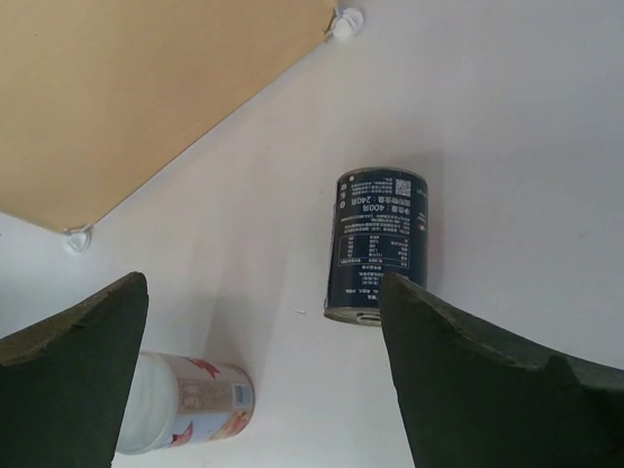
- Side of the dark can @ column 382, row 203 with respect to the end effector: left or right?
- right
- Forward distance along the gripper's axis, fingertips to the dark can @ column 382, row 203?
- 132 millimetres
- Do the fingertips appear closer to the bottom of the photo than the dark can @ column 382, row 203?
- yes
